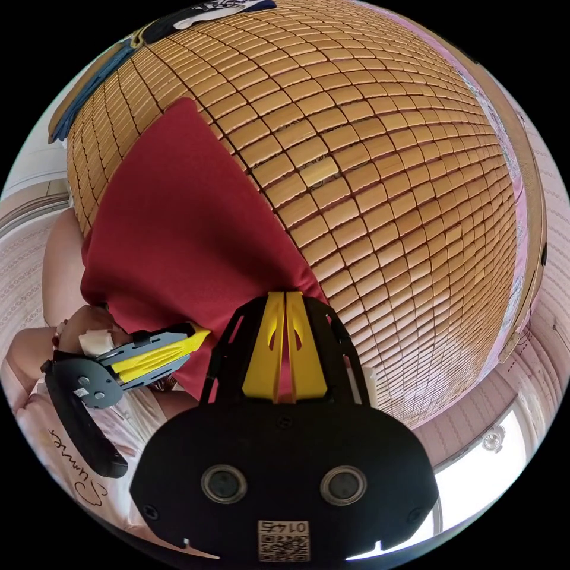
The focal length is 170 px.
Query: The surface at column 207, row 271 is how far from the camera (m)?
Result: 0.151m
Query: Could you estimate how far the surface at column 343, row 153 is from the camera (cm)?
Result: 13.0cm
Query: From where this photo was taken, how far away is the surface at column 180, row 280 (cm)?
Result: 15.1cm
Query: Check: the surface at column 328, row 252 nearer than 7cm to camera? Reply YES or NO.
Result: NO
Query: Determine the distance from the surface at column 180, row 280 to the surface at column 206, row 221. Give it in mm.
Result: 66mm
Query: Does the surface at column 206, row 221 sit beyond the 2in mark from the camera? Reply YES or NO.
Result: YES
